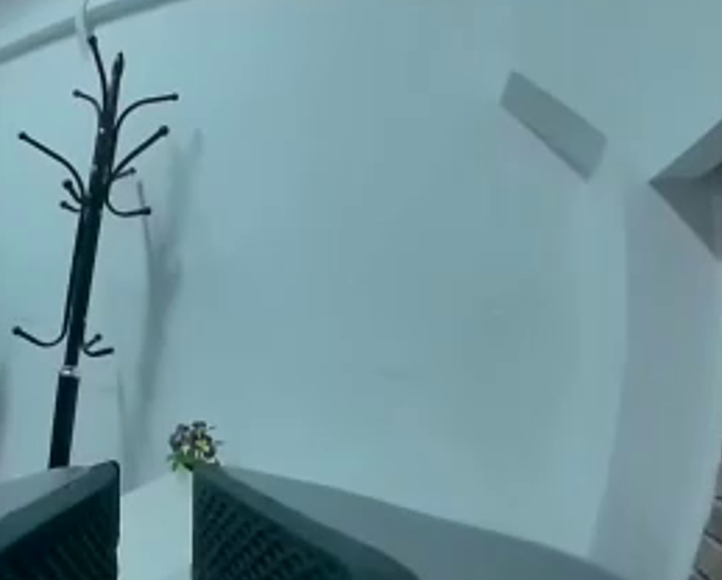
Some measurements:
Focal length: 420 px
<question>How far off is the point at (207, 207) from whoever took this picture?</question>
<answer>Approx. 38.1 in</answer>
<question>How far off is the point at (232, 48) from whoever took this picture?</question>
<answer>Approx. 39.9 in</answer>
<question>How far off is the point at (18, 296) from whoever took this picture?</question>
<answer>Approx. 39.6 in</answer>
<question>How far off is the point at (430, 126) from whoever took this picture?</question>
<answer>Approx. 36.8 in</answer>
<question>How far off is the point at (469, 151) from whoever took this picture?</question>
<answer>Approx. 36.2 in</answer>
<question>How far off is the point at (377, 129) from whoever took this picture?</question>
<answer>Approx. 37.3 in</answer>
